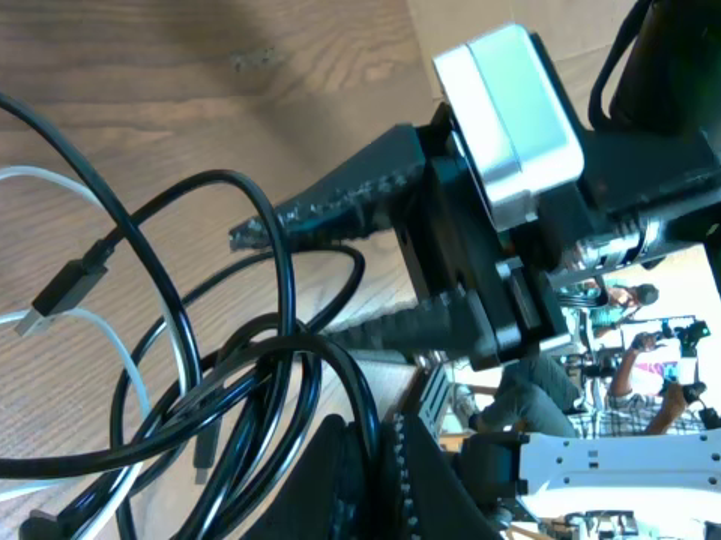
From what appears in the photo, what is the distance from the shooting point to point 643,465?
0.39 meters

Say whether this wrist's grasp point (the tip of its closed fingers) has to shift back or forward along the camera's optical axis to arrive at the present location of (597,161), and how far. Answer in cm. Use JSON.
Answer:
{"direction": "forward", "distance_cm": 2.7}

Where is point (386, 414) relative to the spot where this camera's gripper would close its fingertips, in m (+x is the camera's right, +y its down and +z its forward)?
(0.030, 0.140, 0.491)

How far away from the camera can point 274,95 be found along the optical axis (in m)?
0.47

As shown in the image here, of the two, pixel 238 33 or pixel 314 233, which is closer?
pixel 314 233

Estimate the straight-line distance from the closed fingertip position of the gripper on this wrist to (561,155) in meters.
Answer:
0.07

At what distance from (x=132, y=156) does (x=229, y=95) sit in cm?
12.4

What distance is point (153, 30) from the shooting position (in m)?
0.35

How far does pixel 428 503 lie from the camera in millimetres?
61

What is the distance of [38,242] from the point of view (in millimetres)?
266

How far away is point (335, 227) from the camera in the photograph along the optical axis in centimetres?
18.8

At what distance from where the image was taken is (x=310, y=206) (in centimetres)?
17.9

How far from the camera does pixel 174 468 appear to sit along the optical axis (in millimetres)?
320

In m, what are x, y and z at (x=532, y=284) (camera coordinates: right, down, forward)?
(0.059, 0.005, 0.166)

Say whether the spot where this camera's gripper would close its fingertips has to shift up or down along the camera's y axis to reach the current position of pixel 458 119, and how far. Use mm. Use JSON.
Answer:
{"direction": "up", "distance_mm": 70}

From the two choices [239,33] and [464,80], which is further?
[239,33]

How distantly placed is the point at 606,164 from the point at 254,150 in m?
0.36

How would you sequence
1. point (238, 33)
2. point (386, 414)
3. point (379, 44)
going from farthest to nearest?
point (379, 44), point (386, 414), point (238, 33)

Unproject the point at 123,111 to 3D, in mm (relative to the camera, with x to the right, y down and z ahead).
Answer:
(-156, -104, 324)

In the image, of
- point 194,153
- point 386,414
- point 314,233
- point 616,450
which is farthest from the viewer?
point 386,414

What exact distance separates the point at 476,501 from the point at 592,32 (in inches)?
28.78

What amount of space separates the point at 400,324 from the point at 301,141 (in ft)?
1.25

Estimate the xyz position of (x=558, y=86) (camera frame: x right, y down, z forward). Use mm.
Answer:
(46, -43, 112)

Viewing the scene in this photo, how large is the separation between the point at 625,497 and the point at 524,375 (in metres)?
1.73

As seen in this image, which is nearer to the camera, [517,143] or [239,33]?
[517,143]

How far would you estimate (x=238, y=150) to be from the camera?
0.42 m
